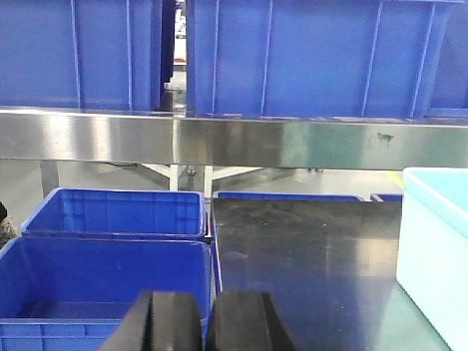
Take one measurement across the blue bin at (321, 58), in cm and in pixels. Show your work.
True size ≈ 32.1 cm
Edges: (189, 58), (438, 58)
Apparent size = 438 - 189 = 249 px
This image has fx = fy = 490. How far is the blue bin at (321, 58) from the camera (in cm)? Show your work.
Depth = focal length * true size / apparent size = 490 * 32.1 / 249 = 63.2 cm
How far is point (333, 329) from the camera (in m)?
0.376
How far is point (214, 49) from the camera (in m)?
0.621
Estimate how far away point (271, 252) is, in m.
0.494
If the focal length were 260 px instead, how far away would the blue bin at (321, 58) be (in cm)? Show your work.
Depth = focal length * true size / apparent size = 260 * 32.1 / 249 = 33.5 cm
